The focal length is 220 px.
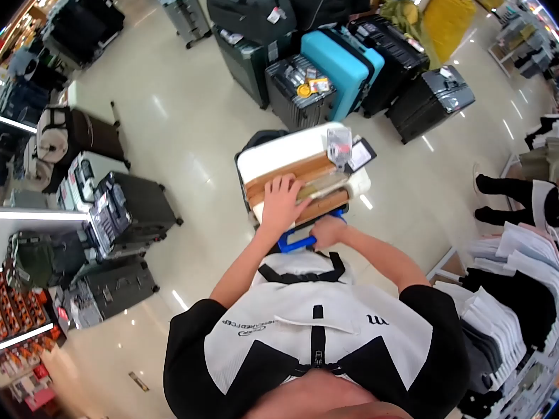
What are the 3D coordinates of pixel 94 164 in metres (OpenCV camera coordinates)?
(-1.424, -0.355, 1.201)

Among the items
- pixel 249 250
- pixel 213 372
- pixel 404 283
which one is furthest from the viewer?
pixel 249 250

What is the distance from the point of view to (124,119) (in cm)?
373.5

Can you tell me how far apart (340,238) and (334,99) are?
3.007 feet

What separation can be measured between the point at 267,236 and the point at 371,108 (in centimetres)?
159.7

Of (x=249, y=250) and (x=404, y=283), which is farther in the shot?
(x=249, y=250)

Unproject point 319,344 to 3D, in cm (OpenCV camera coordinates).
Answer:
(4.6, 15.5, 21.3)

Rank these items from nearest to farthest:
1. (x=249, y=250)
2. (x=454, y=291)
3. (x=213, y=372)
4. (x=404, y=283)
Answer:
1. (x=213, y=372)
2. (x=404, y=283)
3. (x=249, y=250)
4. (x=454, y=291)

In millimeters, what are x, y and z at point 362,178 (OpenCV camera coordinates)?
(241, -90, 596)

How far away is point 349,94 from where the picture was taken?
1.087 metres

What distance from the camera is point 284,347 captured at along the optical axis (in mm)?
212

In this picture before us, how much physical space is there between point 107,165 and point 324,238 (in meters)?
1.766

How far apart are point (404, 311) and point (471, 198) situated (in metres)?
2.173

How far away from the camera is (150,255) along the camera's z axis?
1.737 meters

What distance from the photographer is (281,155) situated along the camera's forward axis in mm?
591

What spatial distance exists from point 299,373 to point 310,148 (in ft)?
1.759

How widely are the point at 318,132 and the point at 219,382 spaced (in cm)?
62.0

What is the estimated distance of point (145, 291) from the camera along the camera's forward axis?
1.548m

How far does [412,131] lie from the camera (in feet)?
4.643

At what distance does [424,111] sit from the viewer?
109.4 centimetres

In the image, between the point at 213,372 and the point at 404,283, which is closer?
the point at 213,372

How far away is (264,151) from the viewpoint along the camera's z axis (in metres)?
0.599
